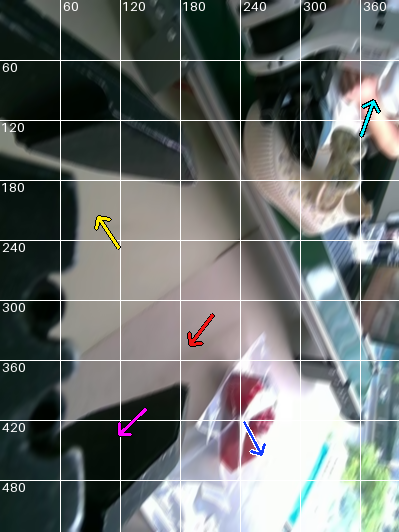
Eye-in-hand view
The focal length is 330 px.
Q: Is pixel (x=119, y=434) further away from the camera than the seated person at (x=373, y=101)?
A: no
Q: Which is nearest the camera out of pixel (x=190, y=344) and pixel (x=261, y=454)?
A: pixel (x=190, y=344)
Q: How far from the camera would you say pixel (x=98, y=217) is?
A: 0.270 metres
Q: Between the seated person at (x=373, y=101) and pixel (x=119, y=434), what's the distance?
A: 0.987 metres
